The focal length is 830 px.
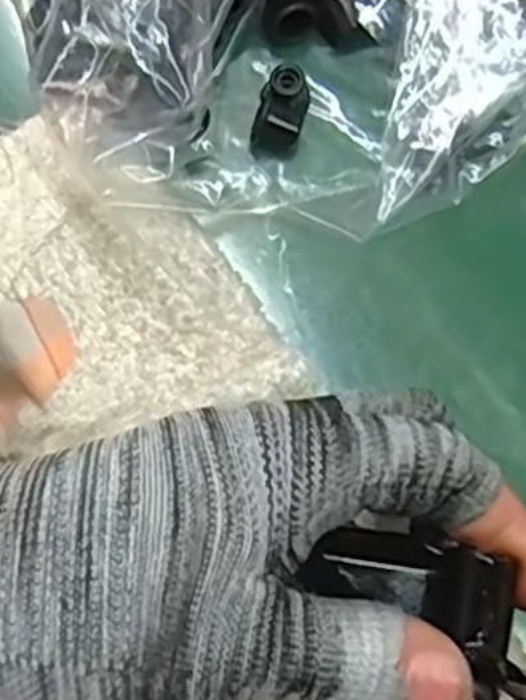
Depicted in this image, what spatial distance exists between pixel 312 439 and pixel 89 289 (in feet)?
0.460

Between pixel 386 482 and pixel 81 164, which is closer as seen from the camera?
pixel 386 482

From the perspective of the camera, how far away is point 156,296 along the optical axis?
0.993ft

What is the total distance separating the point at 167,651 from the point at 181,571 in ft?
0.055

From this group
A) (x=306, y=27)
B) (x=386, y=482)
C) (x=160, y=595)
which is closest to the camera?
(x=160, y=595)

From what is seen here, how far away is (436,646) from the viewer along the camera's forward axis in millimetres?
191

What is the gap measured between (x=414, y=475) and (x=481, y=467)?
0.061ft

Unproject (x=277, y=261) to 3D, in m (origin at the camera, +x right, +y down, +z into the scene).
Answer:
(0.005, -0.032, 0.301)

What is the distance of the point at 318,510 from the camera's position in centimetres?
18.9

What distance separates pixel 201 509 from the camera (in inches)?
6.95

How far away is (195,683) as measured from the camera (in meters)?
0.174

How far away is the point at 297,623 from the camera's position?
0.603ft

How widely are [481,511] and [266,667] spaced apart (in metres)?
0.064

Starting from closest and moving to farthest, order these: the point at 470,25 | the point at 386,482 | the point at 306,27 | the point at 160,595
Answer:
the point at 160,595 < the point at 386,482 < the point at 470,25 < the point at 306,27

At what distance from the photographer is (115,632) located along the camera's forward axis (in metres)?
0.172

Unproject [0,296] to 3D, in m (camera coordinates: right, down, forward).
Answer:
(-0.096, -0.020, 0.299)

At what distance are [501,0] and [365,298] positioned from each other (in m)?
0.112

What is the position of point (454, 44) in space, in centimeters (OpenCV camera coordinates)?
(6.7, -10.6, 29.0)

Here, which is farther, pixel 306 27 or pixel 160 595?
pixel 306 27

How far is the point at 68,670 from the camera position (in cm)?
17.3

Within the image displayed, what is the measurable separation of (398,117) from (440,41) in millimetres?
30

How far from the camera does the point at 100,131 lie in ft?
0.956
